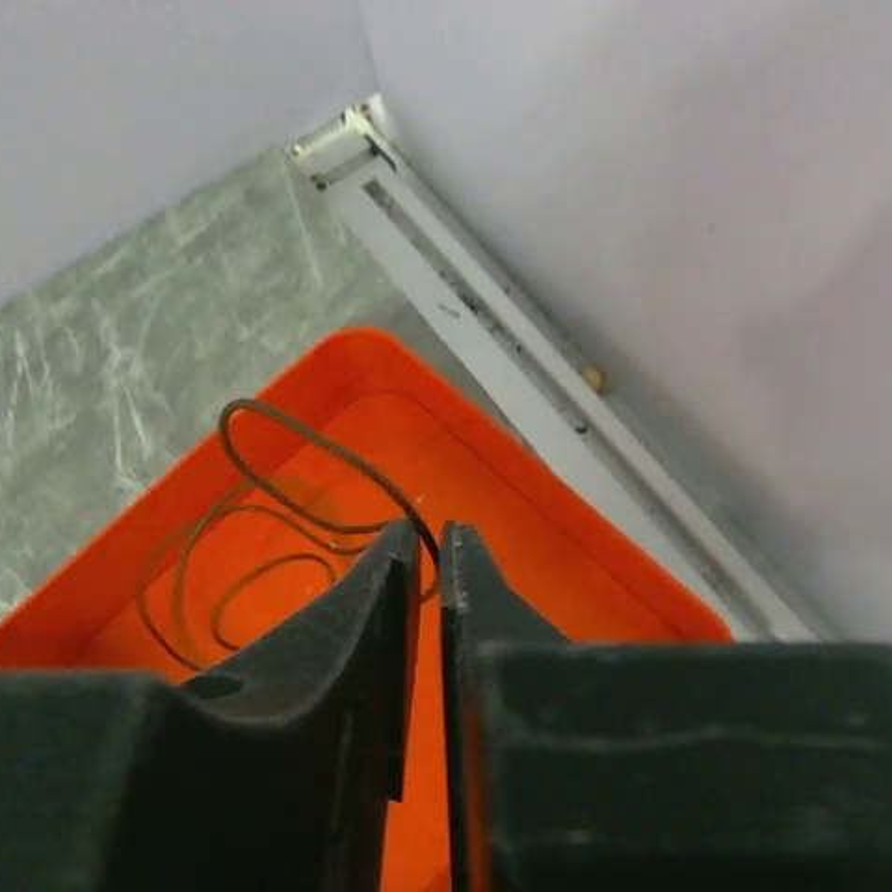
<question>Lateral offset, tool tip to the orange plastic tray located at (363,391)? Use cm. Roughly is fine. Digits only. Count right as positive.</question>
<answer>-4</answer>
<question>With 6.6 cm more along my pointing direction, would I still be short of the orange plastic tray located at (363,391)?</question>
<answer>yes</answer>
